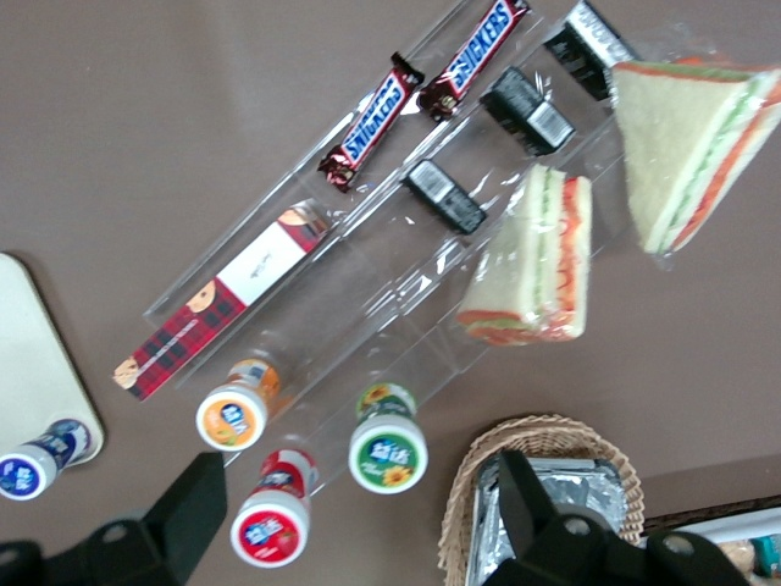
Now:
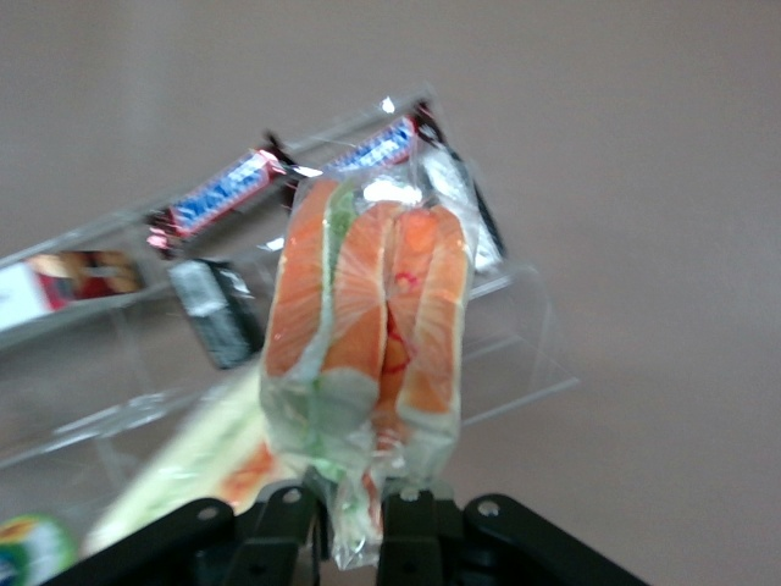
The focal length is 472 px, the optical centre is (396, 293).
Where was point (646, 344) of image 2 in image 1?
hidden
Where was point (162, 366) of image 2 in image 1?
[362, 283]
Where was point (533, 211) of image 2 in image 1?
hidden
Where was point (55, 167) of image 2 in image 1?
[212, 159]
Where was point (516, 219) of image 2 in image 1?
hidden
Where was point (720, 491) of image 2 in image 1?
out of view
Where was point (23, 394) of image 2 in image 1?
[263, 347]
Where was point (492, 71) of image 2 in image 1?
out of view
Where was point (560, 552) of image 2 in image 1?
on the gripper
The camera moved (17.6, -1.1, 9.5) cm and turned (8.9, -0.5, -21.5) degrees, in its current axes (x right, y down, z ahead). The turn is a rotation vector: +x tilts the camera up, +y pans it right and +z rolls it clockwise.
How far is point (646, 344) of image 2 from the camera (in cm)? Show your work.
Same point in image 1: hidden, so can't triangulate
Depth: about 42.6 cm
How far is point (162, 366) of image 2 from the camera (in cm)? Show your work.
Same point in image 1: (362, 283)
Lens distortion: small
With the camera's turn undone = (362, 283) rotated by (-8.9, 0.5, 21.5) degrees = (358, 344)
Shift in x = 358 - 162 = 196 px
Pixels from centre = 358 - 396 = -38 px
Depth = (focal length * move right - pixels from centre * move ahead) / shift = (472 * 17.6 - (-38) * 9.5) / 196 = (8307.2 - (-361)) / 196 = 8668.2 / 196 = 44.2 cm
